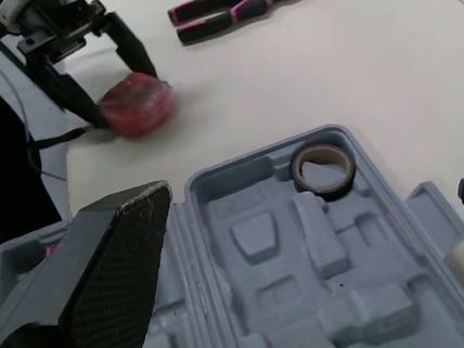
Operator: Suppose the gripper picks items starting from the bottom of the frame and working up. Which of the pliers at (x=235, y=7) or the tape roll at (x=322, y=154) does it pick first?
Options: the pliers | the tape roll
Robot: the tape roll
Operator: To get the tape roll at (x=322, y=154) sliding toward the pliers at (x=235, y=7), which side of it do I hit, left or right, camera view?
Options: left | right
Robot: right
Operator: Which appears later when sweeping across the photo from right to left, the pliers at (x=235, y=7) or the tape roll at (x=322, y=154)?
Options: the tape roll | the pliers
Robot: the pliers
